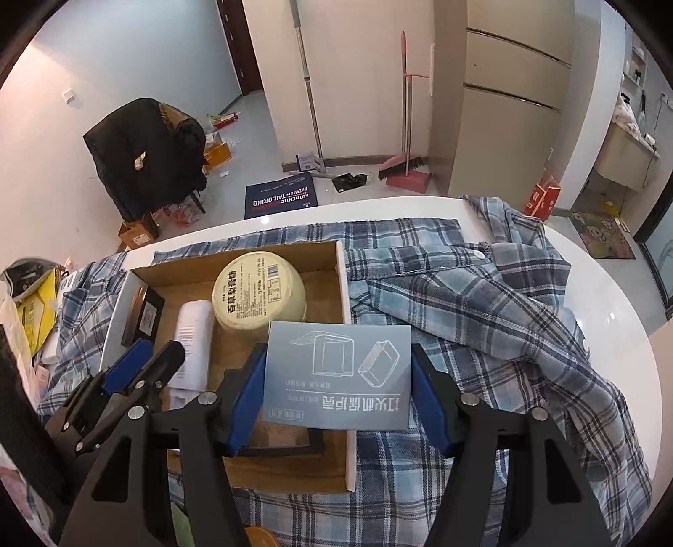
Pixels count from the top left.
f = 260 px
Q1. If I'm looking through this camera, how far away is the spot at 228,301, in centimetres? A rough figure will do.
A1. Estimated at 18 cm.

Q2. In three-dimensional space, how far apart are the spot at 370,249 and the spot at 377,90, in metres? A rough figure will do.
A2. Somewhere around 1.33 m.

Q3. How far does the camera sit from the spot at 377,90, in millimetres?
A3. Close to 1107 mm.

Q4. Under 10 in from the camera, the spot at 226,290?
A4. Yes

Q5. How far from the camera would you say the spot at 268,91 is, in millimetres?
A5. Close to 1135 mm.

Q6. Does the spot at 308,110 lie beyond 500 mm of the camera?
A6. Yes

